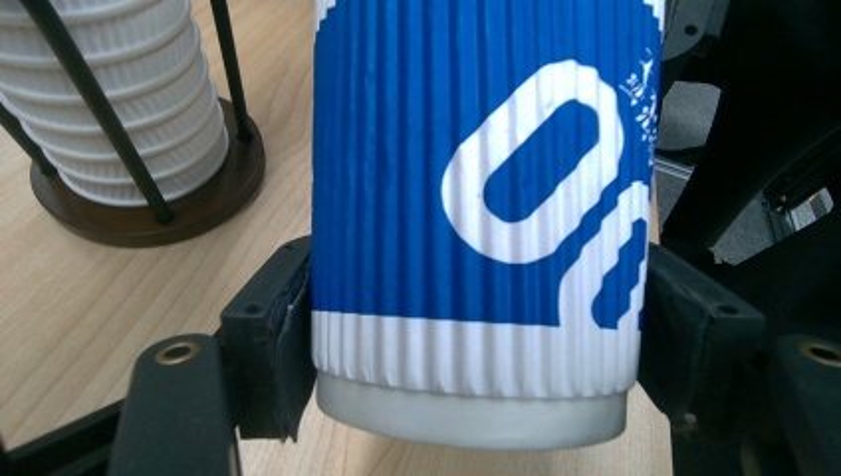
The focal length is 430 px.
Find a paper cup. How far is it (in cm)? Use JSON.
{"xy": [486, 131], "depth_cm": 5.7}
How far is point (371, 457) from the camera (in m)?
0.168
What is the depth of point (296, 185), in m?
0.241
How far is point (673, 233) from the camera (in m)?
0.472
